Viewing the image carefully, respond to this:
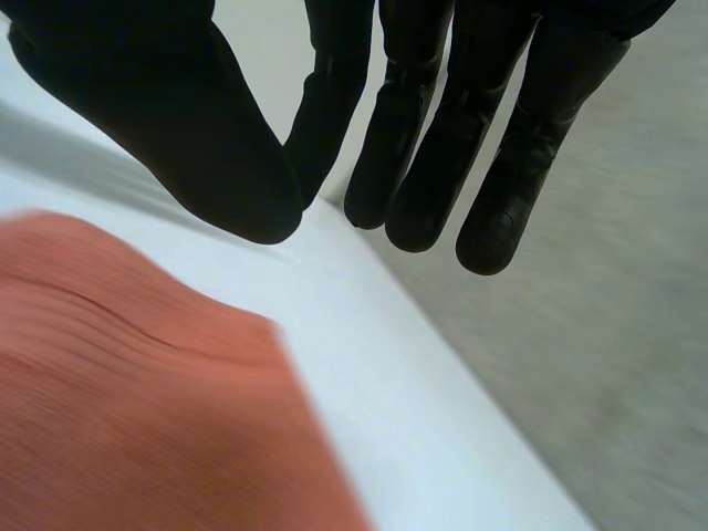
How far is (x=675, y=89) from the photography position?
1.831 feet

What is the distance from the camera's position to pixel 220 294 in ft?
1.115

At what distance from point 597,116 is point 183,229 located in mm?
577

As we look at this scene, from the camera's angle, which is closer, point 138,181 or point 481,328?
point 138,181

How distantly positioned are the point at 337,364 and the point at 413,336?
0.215 metres

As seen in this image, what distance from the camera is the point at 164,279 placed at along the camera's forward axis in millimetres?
304

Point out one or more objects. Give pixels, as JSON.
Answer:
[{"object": "cloth", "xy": [132, 387]}]

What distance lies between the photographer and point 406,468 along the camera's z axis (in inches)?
13.20

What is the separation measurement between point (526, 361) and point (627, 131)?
33.9 centimetres

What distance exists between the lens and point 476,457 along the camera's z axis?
1.405ft

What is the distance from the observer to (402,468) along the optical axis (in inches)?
13.07

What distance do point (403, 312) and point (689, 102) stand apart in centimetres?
45.4

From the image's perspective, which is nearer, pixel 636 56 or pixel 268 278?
pixel 268 278

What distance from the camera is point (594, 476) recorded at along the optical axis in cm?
49.9

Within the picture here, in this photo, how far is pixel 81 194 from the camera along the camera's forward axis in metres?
0.333

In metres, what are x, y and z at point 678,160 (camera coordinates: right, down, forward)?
(0.406, -0.125, 0.533)

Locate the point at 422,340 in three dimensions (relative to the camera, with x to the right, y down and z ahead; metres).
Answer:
(0.098, 0.106, 0.593)
